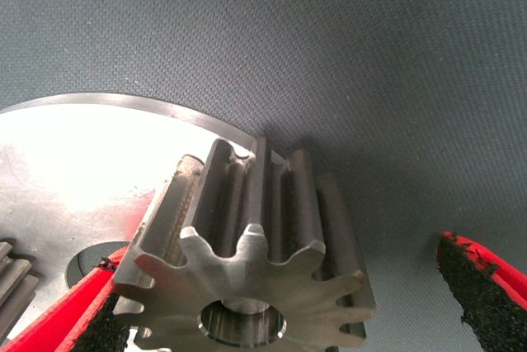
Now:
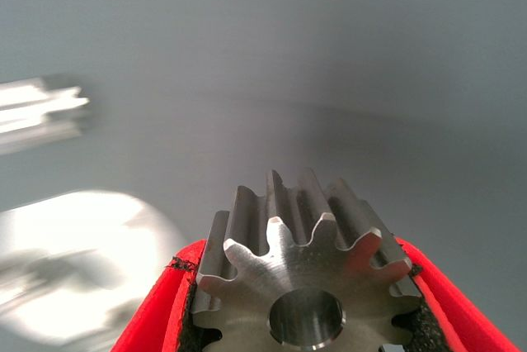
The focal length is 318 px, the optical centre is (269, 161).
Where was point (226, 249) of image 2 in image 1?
on the gripper
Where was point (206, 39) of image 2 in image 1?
out of view
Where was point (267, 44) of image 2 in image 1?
out of view
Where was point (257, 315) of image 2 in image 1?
moved
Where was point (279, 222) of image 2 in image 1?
on the gripper
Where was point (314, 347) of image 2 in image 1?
moved
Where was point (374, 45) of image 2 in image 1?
out of view
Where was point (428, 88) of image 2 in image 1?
out of view
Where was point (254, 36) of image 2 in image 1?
out of view
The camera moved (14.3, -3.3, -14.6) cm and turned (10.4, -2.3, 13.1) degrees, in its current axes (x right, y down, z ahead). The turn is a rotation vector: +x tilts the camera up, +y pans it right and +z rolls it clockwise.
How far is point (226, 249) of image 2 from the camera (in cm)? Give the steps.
Match in image 1: it moves with the camera, so can't triangulate
Depth by eye ≈ 6.5 cm
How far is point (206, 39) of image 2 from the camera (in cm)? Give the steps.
Match in image 1: out of view, so can't triangulate
Depth by eye ≈ 18.7 cm
